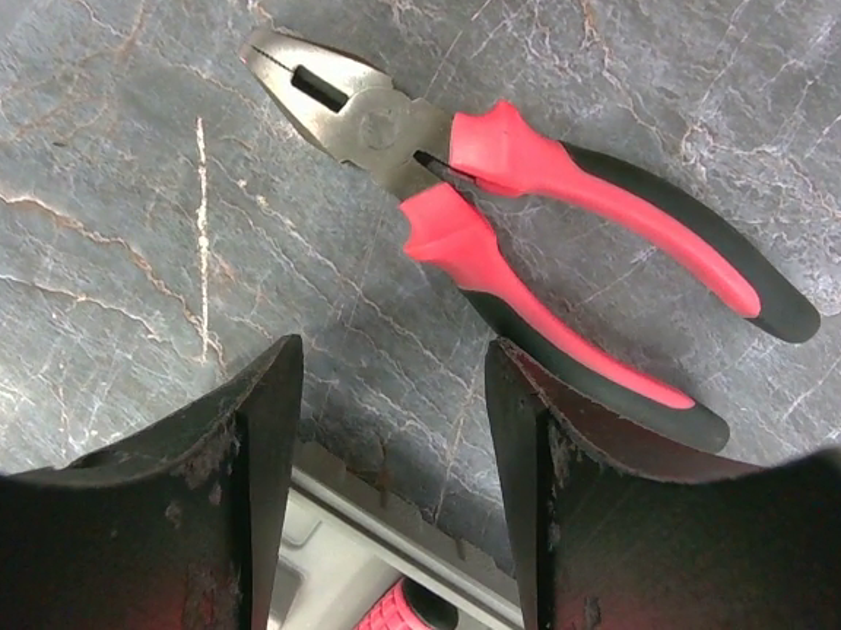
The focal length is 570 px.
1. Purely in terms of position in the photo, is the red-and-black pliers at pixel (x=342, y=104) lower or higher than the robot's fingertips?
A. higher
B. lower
A
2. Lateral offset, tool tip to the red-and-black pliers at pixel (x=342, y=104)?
left by 1.1 cm
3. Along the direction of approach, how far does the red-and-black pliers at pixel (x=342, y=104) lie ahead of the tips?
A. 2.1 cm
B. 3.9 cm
B
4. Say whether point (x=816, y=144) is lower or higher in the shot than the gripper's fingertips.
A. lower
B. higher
B
